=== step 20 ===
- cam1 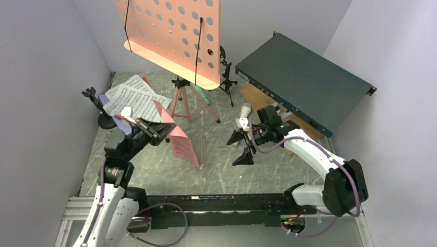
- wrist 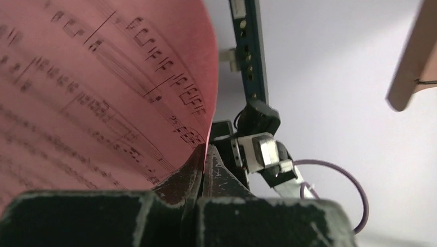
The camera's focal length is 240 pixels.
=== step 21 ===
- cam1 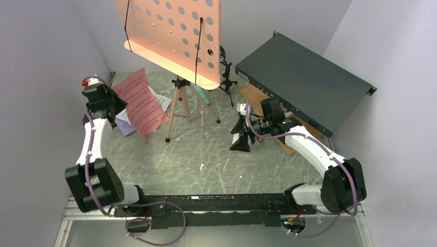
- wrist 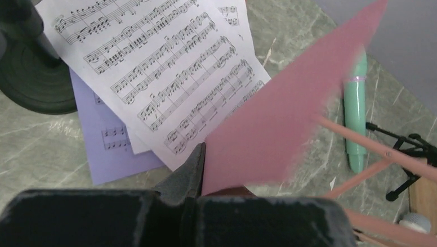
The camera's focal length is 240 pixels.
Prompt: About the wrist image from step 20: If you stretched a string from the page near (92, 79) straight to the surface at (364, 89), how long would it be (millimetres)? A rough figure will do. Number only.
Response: 877

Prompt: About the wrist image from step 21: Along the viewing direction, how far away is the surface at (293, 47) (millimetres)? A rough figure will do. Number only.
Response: 419

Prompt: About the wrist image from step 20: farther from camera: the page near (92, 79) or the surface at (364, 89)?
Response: surface at (364, 89)

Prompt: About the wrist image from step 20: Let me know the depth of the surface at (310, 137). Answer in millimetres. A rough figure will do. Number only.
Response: 842

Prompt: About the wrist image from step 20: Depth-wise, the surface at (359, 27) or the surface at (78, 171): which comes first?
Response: surface at (78, 171)

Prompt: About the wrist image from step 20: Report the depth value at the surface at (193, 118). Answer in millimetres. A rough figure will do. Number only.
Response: 154

